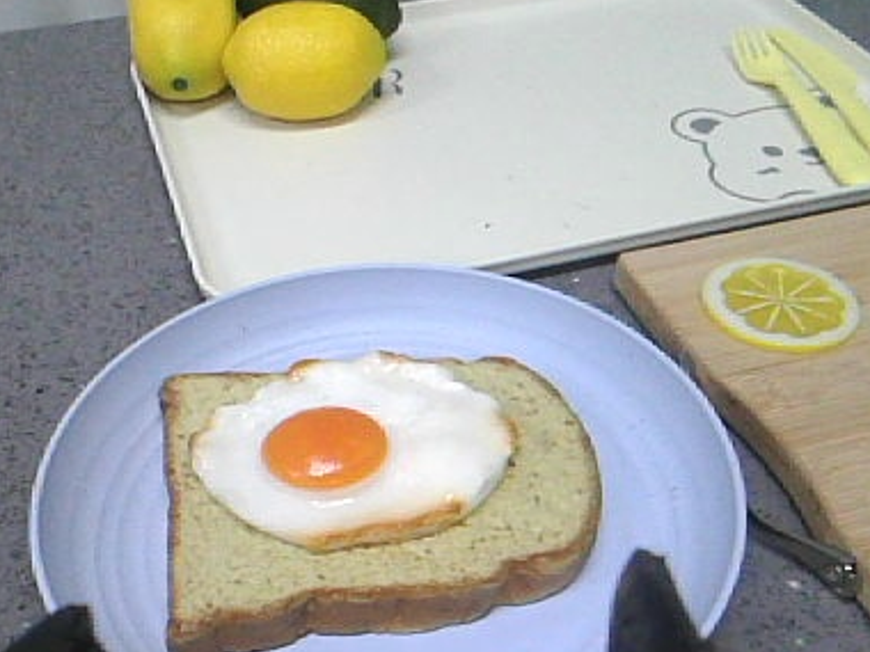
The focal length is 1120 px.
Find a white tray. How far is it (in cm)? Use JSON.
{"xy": [566, 120], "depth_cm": 58.4}
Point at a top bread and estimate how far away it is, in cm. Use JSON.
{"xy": [250, 593], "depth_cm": 33.4}
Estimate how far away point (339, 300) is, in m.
0.439
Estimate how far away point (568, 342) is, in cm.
42.0
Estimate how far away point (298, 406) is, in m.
0.380
